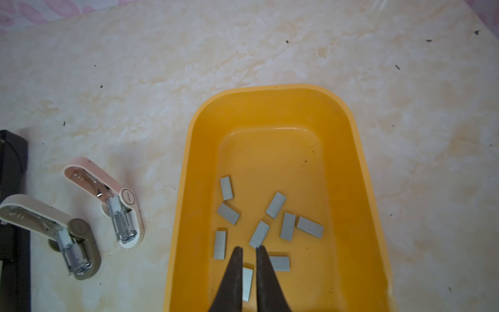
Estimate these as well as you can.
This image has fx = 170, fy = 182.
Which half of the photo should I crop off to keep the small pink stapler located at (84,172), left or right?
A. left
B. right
B
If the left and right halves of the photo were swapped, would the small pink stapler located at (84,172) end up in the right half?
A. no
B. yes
B
